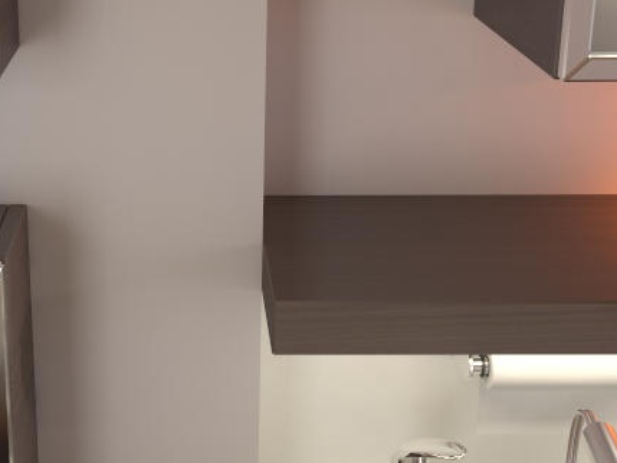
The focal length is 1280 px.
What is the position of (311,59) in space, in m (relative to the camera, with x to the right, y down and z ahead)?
(0.00, -0.18, 1.33)

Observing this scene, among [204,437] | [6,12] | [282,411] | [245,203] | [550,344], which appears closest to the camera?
[6,12]

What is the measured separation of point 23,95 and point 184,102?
0.15 m

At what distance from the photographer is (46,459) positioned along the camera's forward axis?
4.22ft

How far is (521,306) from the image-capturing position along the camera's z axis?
111 cm

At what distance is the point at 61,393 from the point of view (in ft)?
4.14

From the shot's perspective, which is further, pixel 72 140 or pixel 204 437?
pixel 204 437

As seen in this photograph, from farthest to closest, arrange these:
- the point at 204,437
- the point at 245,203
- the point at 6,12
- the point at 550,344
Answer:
1. the point at 204,437
2. the point at 245,203
3. the point at 550,344
4. the point at 6,12

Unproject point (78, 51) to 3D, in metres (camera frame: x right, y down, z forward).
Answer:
(-0.21, -0.17, 1.15)

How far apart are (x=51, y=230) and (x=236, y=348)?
0.22 m

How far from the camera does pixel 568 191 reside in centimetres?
140

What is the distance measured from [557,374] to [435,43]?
0.37 metres

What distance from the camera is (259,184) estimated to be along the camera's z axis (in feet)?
3.97

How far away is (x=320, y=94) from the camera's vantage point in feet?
4.40

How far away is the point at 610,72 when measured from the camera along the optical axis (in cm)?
103

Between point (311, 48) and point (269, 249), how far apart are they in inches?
9.3

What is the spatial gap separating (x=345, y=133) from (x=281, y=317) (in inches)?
12.7

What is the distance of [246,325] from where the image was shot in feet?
4.12

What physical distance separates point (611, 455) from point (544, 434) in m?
0.86

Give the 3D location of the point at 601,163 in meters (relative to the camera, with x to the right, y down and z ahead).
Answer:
(0.31, -0.07, 1.39)

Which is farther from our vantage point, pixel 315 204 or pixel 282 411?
pixel 282 411

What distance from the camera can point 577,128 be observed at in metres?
1.38

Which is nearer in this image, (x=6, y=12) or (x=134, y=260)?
(x=6, y=12)
